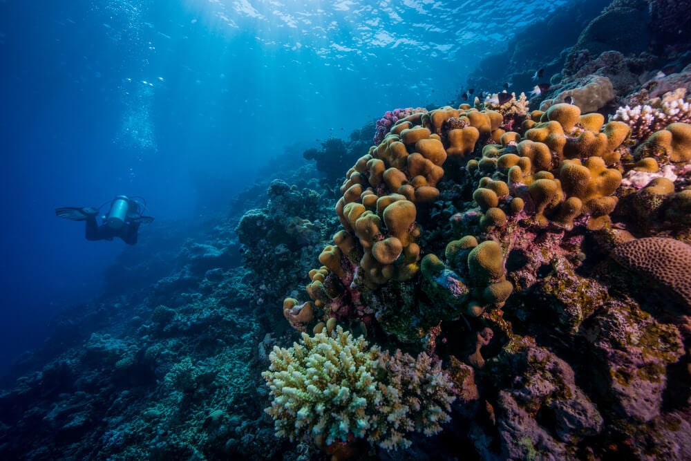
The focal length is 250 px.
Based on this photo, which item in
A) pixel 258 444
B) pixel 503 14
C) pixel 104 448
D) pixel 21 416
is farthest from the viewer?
pixel 503 14

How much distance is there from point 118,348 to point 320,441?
1302 cm

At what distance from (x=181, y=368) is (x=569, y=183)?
31.3 ft

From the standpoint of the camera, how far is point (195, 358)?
8.44 meters

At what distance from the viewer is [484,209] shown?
8.14 ft

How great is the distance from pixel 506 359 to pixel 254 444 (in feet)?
13.9

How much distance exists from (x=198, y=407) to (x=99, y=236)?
50.9 feet

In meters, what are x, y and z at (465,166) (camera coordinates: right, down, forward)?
(1.66, -0.89, 3.48)

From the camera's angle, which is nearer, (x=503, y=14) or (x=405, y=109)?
(x=405, y=109)

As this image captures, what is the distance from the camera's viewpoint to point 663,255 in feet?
6.65

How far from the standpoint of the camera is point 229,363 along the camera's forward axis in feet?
24.4

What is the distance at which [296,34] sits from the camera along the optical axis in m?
34.2

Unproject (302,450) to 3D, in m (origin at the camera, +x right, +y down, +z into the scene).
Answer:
(-0.55, 2.79, 3.19)

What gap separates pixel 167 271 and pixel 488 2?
124 feet

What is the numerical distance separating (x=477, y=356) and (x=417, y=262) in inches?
47.9

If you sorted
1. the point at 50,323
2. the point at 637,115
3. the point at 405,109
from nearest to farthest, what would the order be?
1. the point at 637,115
2. the point at 405,109
3. the point at 50,323

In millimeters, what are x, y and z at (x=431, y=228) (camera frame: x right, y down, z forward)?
(1118, -27, 3260)

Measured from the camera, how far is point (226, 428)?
4844mm

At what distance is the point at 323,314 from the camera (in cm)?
388

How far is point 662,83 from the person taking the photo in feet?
15.0

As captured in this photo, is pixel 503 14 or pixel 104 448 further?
pixel 503 14

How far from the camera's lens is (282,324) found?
18.8 feet

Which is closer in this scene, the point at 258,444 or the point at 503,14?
the point at 258,444
